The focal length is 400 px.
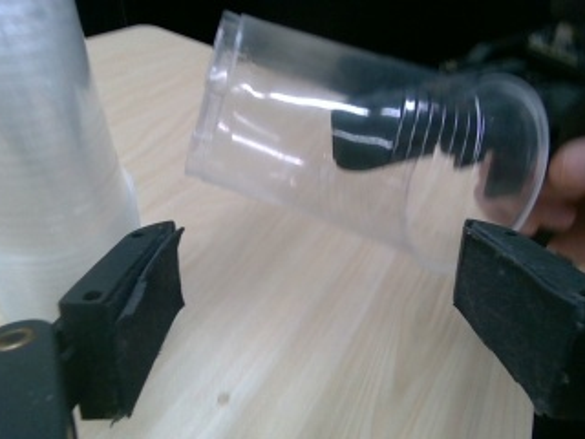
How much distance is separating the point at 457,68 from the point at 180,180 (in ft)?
0.76

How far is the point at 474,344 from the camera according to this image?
261mm

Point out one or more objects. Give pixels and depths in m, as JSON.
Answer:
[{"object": "held cup", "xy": [368, 160], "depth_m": 0.140}]

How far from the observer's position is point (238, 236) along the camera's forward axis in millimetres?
298

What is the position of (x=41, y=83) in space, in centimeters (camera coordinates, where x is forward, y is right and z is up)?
(12.0, -7.8, 4.2)

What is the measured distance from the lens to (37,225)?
142 millimetres

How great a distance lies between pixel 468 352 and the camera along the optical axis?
25.6 cm

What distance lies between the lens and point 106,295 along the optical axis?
0.213ft

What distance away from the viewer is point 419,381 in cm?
23.6

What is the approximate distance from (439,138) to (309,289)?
158mm

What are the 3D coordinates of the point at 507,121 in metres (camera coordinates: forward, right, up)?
(0.138, 0.074, 0.034)

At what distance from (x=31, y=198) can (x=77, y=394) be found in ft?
0.32

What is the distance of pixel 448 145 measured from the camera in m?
0.14

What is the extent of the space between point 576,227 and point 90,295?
196 mm

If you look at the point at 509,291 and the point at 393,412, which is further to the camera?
the point at 393,412

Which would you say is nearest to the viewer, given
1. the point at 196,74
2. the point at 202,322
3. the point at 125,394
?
the point at 125,394

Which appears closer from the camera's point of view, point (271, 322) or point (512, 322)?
point (512, 322)

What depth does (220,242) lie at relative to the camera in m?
0.29
